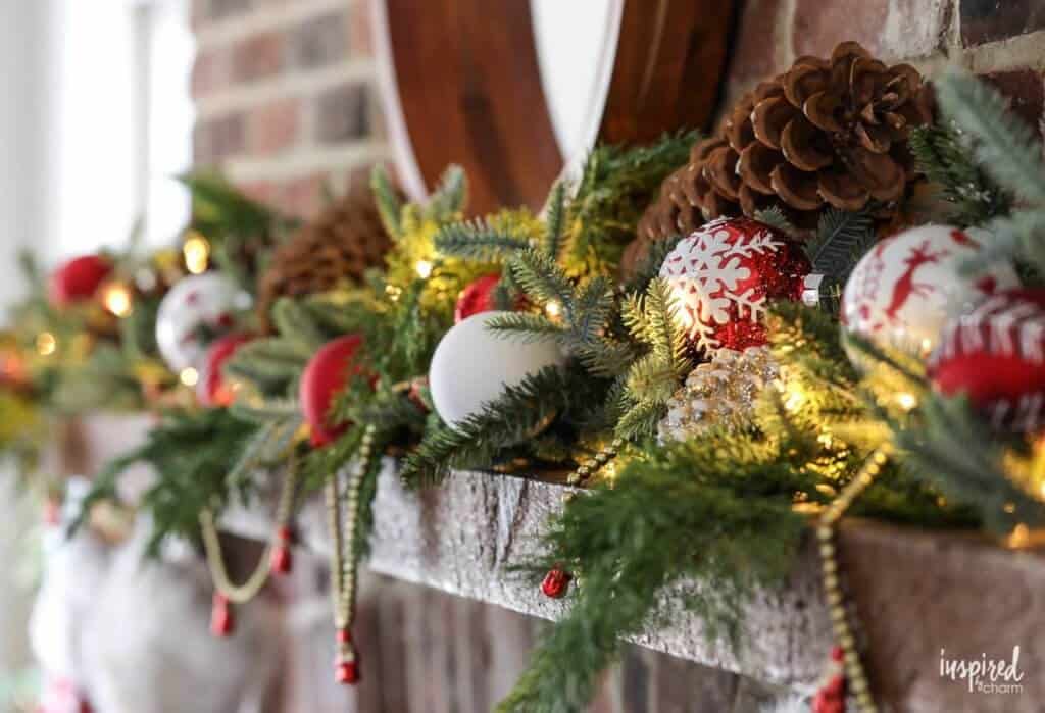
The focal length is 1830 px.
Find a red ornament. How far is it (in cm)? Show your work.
Pixel: (734, 281)
Opposite edges: (680, 318), (794, 241)
Span in pixels = sqrt((794 - 680)^2 + (318 - 241)^2) = 138 px
Real span: about 7.4 cm
Distance from the camera = focal length * real span / span in pixels = 1830 * 7.4 / 138 = 98.1 cm
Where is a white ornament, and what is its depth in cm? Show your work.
Pixel: (918, 286)
Opposite edges: (843, 323), (990, 236)
Span in pixels = sqrt((990 - 843)^2 + (323 - 236)^2) = 171 px
Real span: about 8.1 cm
Distance from the camera = focal length * real span / span in pixels = 1830 * 8.1 / 171 = 86.7 cm
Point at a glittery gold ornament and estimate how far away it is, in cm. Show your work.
Pixel: (719, 393)
Opposite edges: (660, 436), (773, 356)
Span in pixels = sqrt((773 - 660)^2 + (436 - 356)^2) = 138 px
Real span: about 7.1 cm
Distance from the camera = focal length * real span / span in pixels = 1830 * 7.1 / 138 = 94.2 cm
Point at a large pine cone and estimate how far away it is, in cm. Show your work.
Pixel: (802, 146)
Opposite edges: (640, 225), (926, 92)
Span in pixels = sqrt((926 - 640)^2 + (225 - 92)^2) = 315 px
Real span: about 17.7 cm
Distance from the camera = focal length * real span / span in pixels = 1830 * 17.7 / 315 = 102.8 cm
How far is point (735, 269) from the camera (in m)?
0.974
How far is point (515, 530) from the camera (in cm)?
106.7
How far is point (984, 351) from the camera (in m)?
0.820
